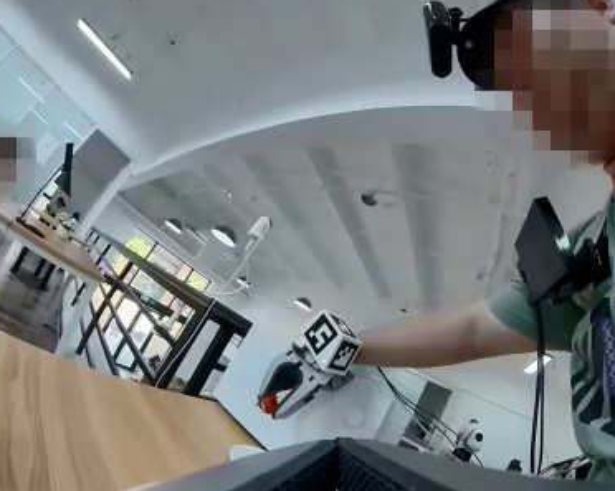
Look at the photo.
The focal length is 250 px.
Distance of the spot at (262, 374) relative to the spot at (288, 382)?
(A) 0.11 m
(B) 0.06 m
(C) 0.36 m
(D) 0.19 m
(D) 0.19 m
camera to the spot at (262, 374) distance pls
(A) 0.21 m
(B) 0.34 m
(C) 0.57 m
(C) 0.57 m
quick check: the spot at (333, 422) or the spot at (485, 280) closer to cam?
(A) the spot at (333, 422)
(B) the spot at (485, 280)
(A) the spot at (333, 422)
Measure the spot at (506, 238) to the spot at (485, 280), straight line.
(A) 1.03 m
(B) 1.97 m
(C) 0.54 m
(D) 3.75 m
(A) 1.03 m
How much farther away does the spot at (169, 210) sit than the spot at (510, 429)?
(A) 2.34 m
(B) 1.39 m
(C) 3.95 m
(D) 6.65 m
(C) 3.95 m
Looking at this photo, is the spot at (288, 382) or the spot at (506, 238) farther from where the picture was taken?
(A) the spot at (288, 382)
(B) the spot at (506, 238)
(B) the spot at (506, 238)
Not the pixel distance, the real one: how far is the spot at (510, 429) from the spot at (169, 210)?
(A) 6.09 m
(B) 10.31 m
(B) 10.31 m
